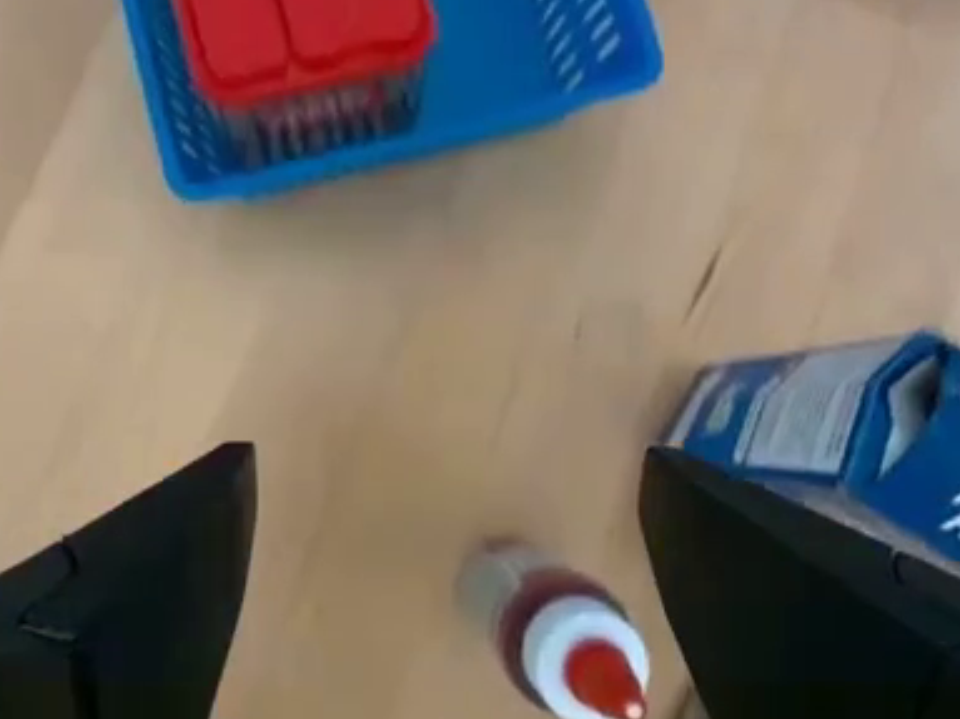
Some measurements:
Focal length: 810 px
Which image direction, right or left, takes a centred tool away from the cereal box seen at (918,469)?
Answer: Left.
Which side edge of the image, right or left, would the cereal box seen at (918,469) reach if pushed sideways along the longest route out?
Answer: Left.
